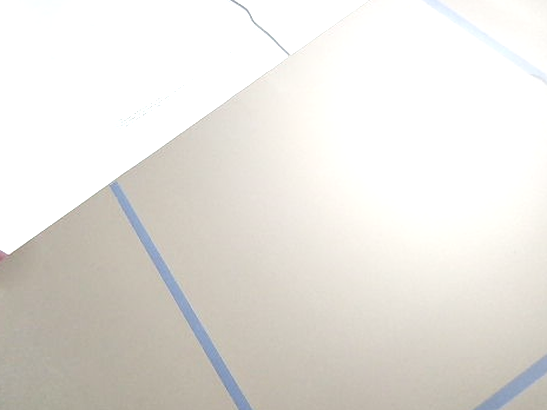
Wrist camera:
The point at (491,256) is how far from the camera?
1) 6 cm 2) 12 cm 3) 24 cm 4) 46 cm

4) 46 cm

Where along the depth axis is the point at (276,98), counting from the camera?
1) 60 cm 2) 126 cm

1) 60 cm

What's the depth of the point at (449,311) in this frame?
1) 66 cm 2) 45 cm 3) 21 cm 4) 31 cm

2) 45 cm

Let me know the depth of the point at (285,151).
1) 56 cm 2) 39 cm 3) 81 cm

1) 56 cm

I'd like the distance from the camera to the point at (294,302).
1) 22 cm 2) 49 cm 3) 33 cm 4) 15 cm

2) 49 cm

